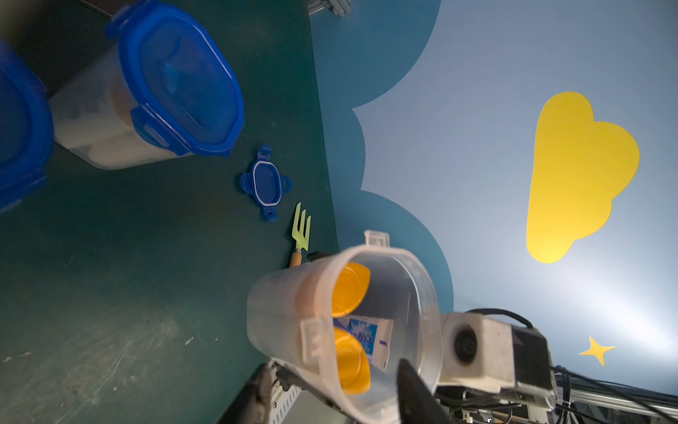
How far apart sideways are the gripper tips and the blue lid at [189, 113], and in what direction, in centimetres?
Left by 9.8 centimetres.

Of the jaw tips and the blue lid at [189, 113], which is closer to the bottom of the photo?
The jaw tips.

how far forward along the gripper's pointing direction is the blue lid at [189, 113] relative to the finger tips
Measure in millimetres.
116 millimetres.

